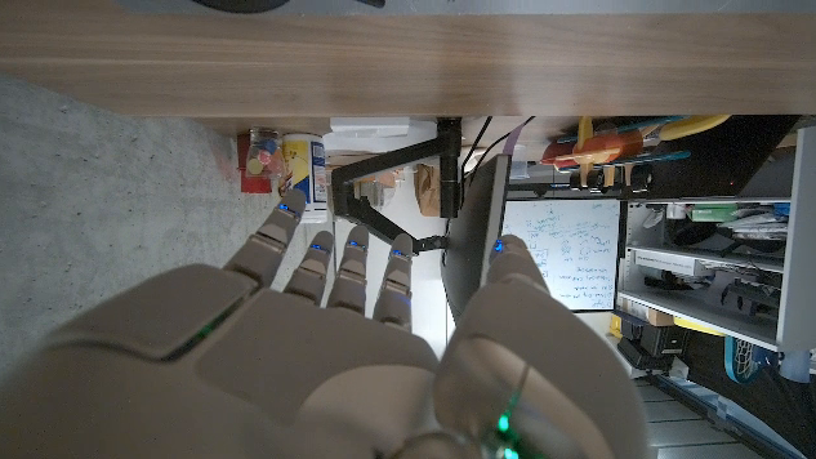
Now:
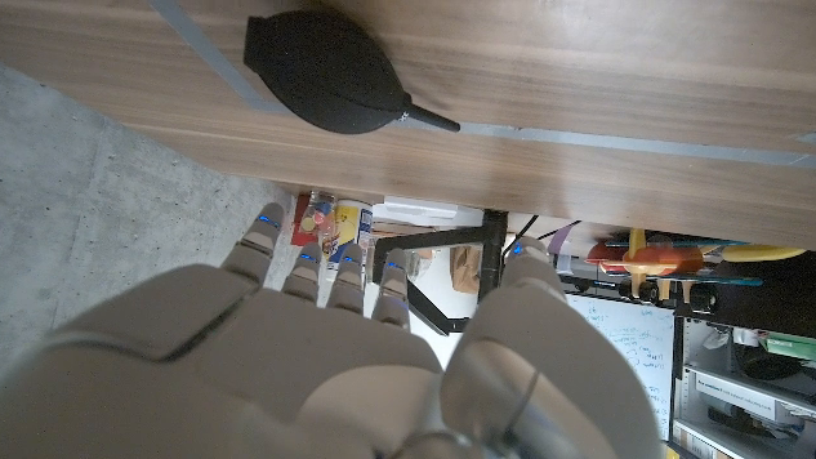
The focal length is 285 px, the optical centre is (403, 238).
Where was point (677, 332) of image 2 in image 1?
[622, 218]
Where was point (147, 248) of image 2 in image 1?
[64, 215]
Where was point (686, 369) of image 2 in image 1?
[628, 249]
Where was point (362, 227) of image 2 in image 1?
[316, 161]
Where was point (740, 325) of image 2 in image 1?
[671, 197]
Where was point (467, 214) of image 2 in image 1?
[420, 130]
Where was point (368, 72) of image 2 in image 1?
out of view
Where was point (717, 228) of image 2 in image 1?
[655, 104]
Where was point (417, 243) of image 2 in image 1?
[375, 167]
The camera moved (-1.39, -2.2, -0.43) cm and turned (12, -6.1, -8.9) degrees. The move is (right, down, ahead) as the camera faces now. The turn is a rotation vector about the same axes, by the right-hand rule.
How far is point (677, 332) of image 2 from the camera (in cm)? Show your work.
Same point in image 1: (622, 218)
Lens distortion: small, but non-square pixels can throw off triangulation
Estimated depth ~ 175.7 cm
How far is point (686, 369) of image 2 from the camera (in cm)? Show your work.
Same point in image 1: (628, 249)
Lens distortion: small, but non-square pixels can throw off triangulation
Estimated depth ~ 176.1 cm
